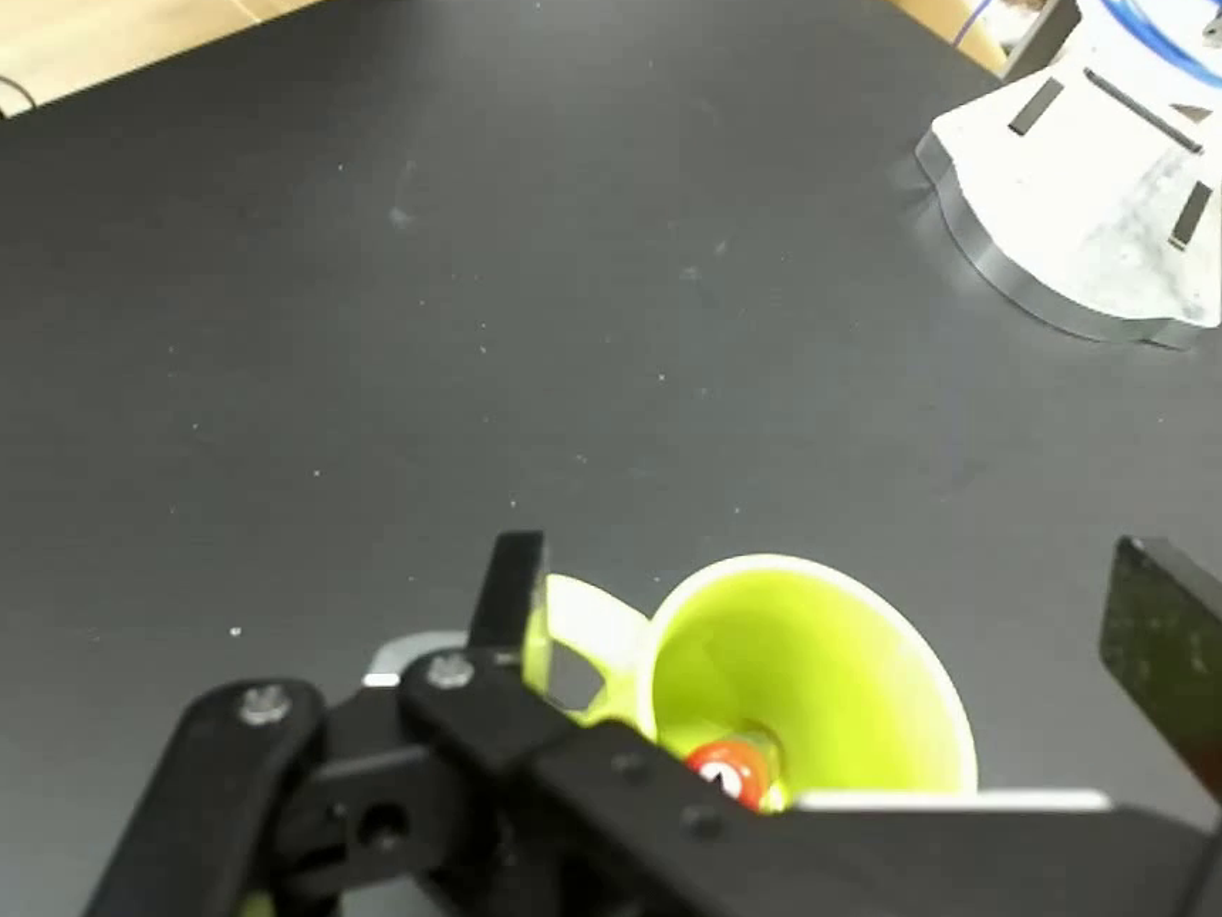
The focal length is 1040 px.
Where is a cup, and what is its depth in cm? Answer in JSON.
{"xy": [776, 653], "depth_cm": 28.4}
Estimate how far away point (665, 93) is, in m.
0.543
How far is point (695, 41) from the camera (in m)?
0.583
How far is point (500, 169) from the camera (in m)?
0.464
